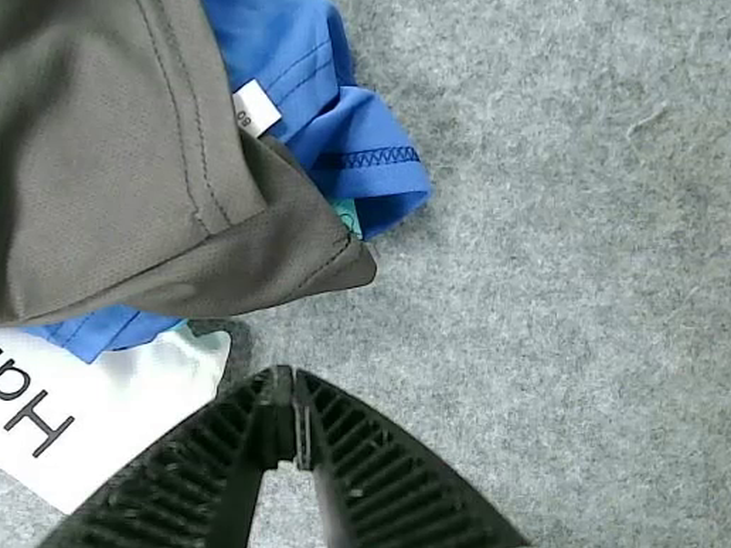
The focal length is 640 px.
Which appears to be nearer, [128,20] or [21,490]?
[128,20]

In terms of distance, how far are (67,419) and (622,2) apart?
25.7 cm

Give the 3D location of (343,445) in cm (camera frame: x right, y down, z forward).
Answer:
(-0.4, 2.8, 10.5)

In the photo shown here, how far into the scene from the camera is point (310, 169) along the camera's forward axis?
0.22 metres

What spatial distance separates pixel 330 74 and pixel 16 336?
144 millimetres

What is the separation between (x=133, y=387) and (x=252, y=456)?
14.2 cm

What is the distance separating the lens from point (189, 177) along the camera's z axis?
0.17m

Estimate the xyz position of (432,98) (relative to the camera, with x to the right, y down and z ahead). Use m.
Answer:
(0.026, -0.069, 0.258)

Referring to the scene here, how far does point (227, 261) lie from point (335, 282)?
0.137 feet

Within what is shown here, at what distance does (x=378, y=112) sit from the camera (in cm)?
22.5

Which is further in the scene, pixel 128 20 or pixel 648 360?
pixel 648 360

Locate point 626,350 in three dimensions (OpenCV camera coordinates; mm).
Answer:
(106, 31, 271)

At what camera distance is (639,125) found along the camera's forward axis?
25.9 cm

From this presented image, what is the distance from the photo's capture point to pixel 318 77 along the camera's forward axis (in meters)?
0.20

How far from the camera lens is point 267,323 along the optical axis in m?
0.27

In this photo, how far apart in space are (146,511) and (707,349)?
9.80 inches

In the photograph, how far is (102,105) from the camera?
175 millimetres

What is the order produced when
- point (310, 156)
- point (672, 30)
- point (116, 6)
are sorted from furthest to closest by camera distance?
point (672, 30)
point (310, 156)
point (116, 6)

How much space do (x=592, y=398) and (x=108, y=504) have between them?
22.7 centimetres

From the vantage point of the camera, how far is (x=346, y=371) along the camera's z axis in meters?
0.27

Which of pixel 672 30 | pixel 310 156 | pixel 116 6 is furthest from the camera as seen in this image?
pixel 672 30

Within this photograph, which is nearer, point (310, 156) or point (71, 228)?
point (71, 228)

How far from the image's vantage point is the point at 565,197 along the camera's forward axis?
26.3 centimetres
